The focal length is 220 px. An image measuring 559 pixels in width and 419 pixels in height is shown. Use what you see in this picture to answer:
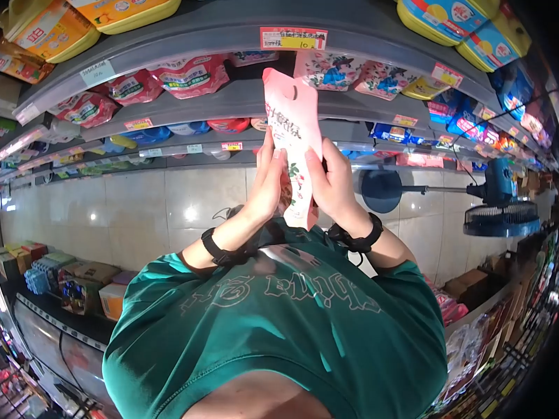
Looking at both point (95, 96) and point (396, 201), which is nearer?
point (95, 96)

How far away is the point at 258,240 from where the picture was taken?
51.2 centimetres

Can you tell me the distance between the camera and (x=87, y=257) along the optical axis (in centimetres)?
142.0

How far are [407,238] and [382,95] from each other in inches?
55.84

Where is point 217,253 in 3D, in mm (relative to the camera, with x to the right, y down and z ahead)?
(-107, 78, 358)

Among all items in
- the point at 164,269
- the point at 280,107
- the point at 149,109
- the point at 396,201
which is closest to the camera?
the point at 280,107

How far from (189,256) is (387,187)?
1513mm

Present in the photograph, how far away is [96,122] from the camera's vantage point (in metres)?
0.432

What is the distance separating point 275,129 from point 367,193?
4.285 ft

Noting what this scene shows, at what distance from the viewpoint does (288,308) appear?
216 millimetres

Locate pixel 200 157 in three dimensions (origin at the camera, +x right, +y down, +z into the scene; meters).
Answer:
(-0.486, -0.324, 1.248)

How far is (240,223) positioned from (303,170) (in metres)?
0.128

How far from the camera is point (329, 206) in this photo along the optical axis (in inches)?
12.11

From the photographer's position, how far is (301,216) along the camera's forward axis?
15.33 inches

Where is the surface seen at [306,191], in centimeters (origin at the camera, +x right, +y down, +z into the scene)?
(4.3, -2.9, 34.3)

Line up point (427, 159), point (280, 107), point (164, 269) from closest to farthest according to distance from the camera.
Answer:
point (280, 107) < point (164, 269) < point (427, 159)

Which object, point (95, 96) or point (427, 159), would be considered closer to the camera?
point (95, 96)

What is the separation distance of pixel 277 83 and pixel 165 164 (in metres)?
1.190

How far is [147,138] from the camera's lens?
31.56 inches

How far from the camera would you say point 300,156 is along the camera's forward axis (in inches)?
12.27

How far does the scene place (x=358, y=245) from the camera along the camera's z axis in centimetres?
35.2

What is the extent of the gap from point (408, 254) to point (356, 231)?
13.6cm
